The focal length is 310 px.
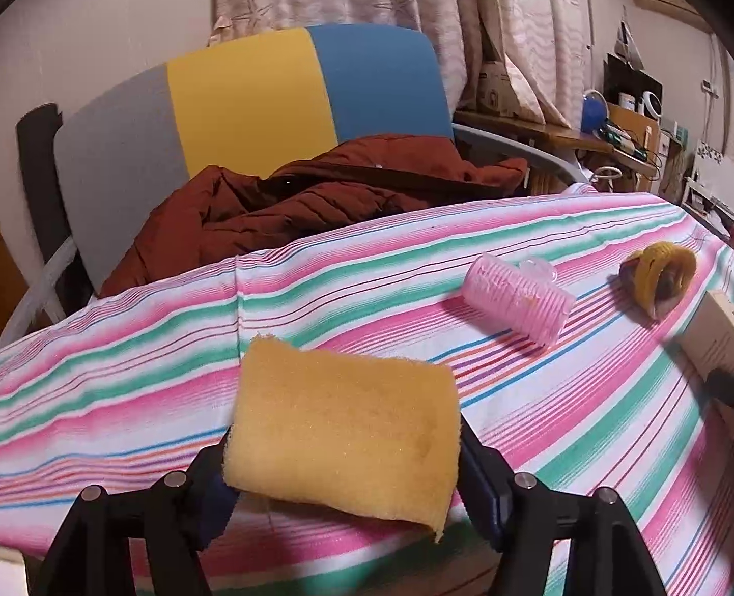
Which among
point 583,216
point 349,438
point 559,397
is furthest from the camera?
point 583,216

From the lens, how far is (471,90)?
0.982m

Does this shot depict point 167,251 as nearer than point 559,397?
No

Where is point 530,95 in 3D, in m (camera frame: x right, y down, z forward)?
(0.583, -0.734, 0.831)

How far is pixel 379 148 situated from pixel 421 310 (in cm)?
31.8

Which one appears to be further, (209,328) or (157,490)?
(209,328)

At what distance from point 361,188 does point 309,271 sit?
0.203 metres

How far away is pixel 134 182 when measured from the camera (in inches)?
22.17

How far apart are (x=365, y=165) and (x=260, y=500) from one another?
39.4 cm

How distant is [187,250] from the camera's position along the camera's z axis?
331 millimetres

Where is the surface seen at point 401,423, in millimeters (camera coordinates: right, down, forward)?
(10, 36, 86)

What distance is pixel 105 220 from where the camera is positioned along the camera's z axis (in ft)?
1.842

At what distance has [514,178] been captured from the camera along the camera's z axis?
459mm

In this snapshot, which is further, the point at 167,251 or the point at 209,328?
the point at 167,251

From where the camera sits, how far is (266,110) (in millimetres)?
624

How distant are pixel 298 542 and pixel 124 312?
237 mm

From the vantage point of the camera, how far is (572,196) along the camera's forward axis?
357 millimetres

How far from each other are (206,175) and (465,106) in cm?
107.8

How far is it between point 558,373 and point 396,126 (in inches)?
31.42

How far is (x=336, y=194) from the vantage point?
37.6 centimetres

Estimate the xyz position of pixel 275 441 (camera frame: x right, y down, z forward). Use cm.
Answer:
(-2.6, 4.0, 7.8)

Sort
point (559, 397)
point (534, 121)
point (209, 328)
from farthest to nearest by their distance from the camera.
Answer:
point (534, 121), point (209, 328), point (559, 397)

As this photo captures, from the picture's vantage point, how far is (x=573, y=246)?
0.251 metres
